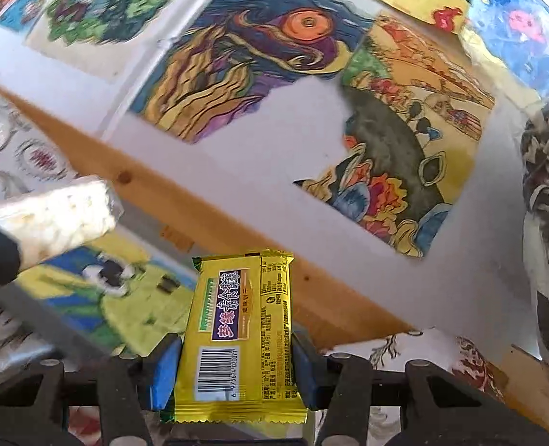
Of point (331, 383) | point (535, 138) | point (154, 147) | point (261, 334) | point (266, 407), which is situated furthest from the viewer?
point (154, 147)

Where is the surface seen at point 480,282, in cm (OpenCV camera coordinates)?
(36.6, 9.6, 55.6)

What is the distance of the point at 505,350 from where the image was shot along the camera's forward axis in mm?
522

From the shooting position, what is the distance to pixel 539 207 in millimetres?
396

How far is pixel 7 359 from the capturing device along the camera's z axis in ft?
0.636

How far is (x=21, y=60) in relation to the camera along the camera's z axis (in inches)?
21.04

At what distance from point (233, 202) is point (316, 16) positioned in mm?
357

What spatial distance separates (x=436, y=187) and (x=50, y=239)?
22.04 inches

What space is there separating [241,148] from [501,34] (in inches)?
23.24

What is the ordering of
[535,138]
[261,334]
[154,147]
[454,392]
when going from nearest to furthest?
[454,392] → [261,334] → [535,138] → [154,147]

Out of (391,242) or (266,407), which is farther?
(391,242)

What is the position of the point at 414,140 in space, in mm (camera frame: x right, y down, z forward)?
(230, -136, 551)

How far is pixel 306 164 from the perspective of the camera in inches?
21.71

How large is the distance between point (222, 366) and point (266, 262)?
0.068 meters

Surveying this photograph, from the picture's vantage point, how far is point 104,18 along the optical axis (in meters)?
0.539

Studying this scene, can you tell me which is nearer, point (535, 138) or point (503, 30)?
point (535, 138)

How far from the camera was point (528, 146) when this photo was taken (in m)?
0.392

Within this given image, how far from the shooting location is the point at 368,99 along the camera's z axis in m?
0.549

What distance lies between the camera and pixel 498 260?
55.6 centimetres

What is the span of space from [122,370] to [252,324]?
7.2 cm

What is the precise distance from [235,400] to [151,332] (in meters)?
0.242

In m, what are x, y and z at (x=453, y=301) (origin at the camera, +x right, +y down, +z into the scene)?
(0.309, 0.127, 0.555)

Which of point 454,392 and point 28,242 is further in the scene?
point 28,242
